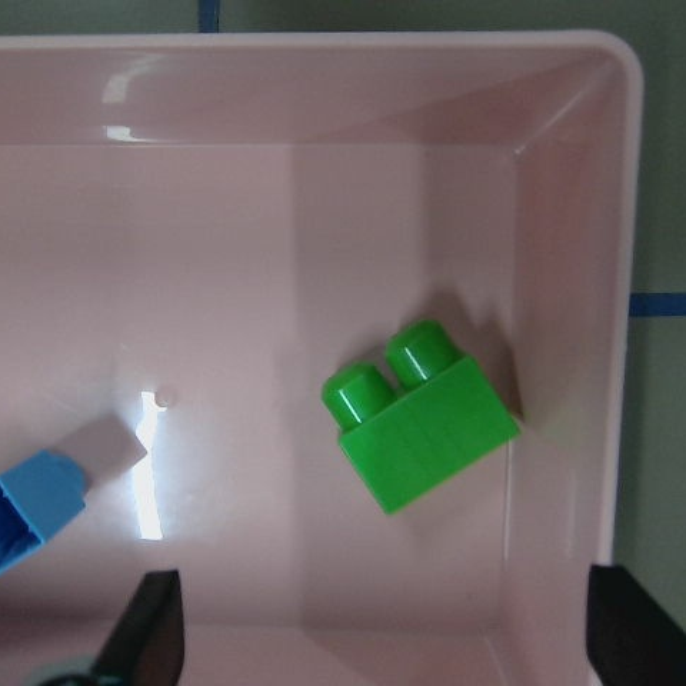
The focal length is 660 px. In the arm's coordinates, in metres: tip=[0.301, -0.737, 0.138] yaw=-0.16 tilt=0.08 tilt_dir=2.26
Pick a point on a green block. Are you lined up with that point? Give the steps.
Green block: pixel (416, 435)
Spot straight below the gripper: (378, 477)
Gap right in the picture ~ 0.016 m
Gap up in the picture ~ 0.017 m
Picture right, in the arm's axes = (cos(yaw), sin(yaw)) = (cos(-0.16), sin(-0.16)) = (0.987, -0.159)
Picture up, in the arm's axes = (-sin(yaw), cos(yaw)) = (0.159, 0.987)
Move = gap right * picture right + gap up * picture up = 0.016 * (0.987, -0.159) + 0.017 * (0.159, 0.987) = (0.018, 0.014) m
Goal = tip + move = (0.301, -0.737) + (0.018, 0.014) = (0.319, -0.723) m
Distance to move = sqrt(0.018**2 + 0.014**2) = 0.023 m
Lined up (within 0.02 m)? 0.023 >= 0.02, so no
